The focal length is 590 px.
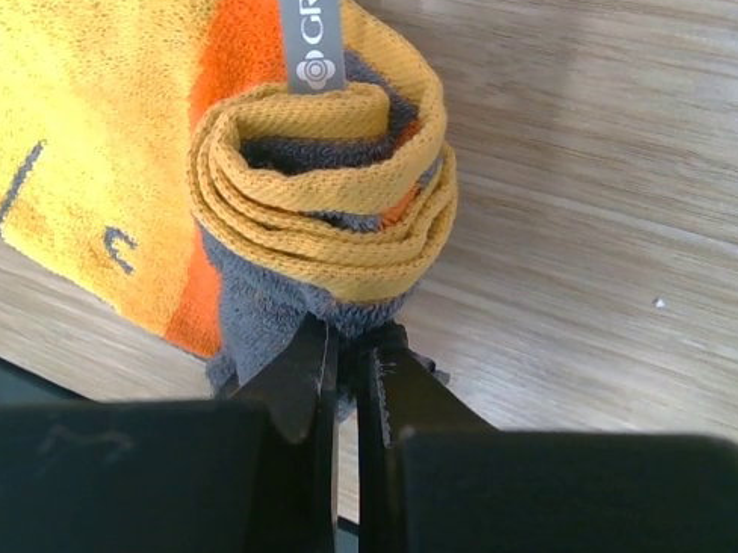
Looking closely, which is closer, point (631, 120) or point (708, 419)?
point (631, 120)

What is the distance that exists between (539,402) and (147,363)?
0.518 ft

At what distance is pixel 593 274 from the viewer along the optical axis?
145 mm

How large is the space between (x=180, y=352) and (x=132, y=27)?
12.8 cm

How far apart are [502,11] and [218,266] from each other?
80 mm

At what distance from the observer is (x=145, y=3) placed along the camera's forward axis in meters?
0.14

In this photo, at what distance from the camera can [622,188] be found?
0.13m

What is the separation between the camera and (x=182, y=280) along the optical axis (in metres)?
0.18

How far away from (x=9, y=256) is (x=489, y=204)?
0.20 meters

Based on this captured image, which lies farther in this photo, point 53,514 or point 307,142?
point 307,142

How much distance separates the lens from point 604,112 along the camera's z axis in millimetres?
123

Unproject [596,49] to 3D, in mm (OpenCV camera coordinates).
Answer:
(46, -46, 117)

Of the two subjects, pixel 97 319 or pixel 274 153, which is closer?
pixel 274 153

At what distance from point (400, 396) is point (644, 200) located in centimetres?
7.8

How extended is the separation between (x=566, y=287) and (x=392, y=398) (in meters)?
0.08

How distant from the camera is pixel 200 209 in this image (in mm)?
112

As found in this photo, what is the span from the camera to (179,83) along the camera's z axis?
14.7cm

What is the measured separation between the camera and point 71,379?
10.99 inches

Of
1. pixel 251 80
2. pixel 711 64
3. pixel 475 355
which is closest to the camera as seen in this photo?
pixel 711 64

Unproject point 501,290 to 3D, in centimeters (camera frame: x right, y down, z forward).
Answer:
(3.5, 0.4, 15.8)

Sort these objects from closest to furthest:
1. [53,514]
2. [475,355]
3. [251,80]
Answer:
[53,514] → [251,80] → [475,355]

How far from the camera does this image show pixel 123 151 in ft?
0.55

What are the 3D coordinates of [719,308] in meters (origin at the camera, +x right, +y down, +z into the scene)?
(0.081, 0.007, 0.137)
